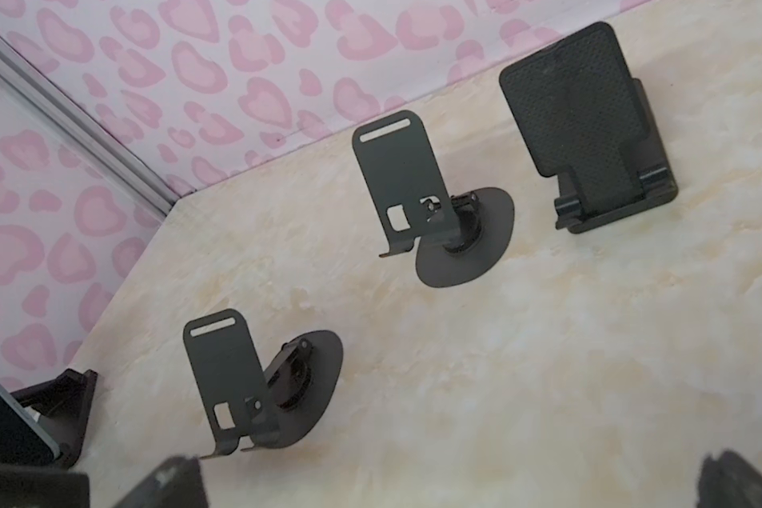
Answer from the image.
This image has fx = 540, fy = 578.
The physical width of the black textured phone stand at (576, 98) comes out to 2.8 in.
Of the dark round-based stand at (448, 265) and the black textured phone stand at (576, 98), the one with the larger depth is the dark round-based stand.
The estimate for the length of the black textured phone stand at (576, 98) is 4.2 in.
